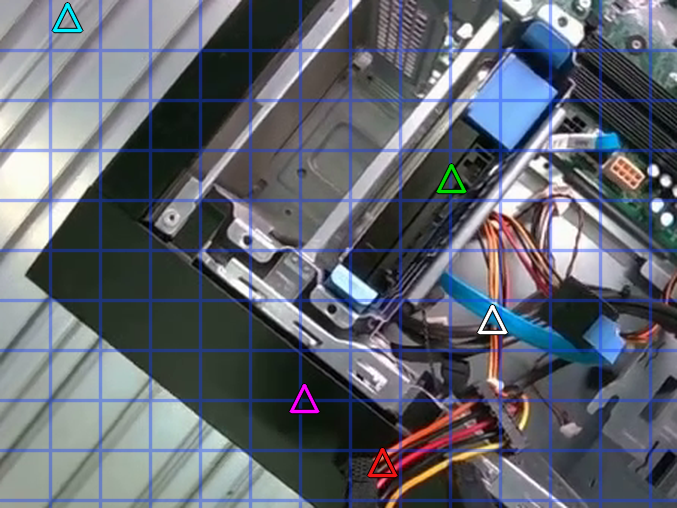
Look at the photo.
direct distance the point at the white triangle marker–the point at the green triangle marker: 7 cm.
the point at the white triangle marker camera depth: 24 cm.
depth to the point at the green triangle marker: 20 cm.
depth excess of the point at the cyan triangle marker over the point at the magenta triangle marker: 18 cm.
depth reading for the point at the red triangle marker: 17 cm.
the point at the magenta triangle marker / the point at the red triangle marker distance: 3 cm.
